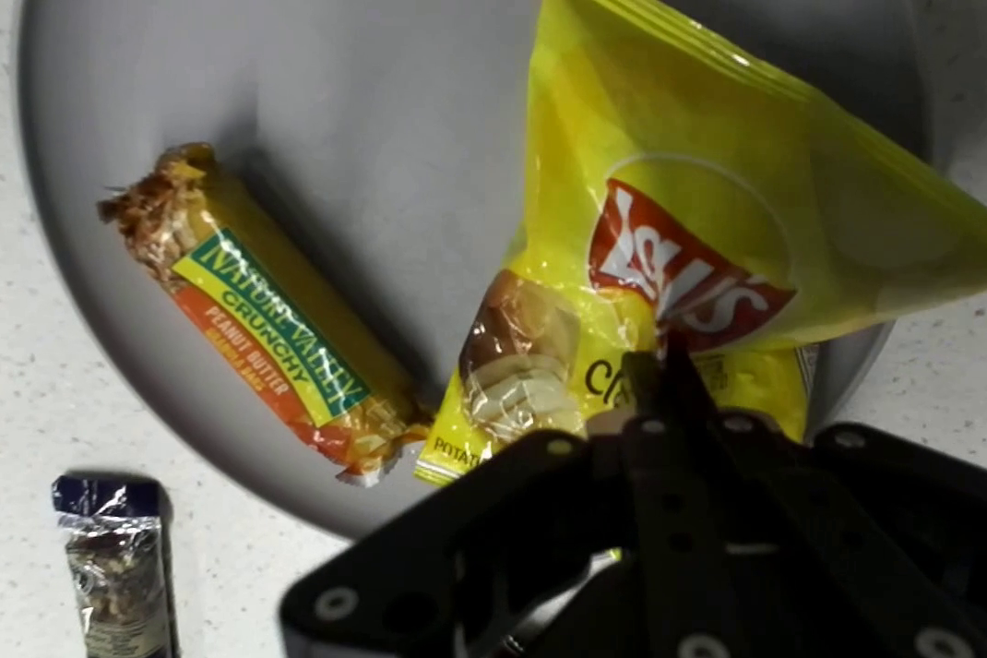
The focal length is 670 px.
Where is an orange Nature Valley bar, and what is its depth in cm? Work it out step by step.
Position in the image: (263, 324)
Endpoints: (148, 175), (397, 460)
Apparent size = sqrt((397 - 148)^2 + (460 - 175)^2) = 378 px
True size ≈ 11.7 cm
Depth = focal length * true size / apparent size = 670 * 11.7 / 378 = 20.7 cm
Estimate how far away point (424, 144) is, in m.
0.20
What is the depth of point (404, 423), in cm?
22.5
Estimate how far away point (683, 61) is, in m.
0.14
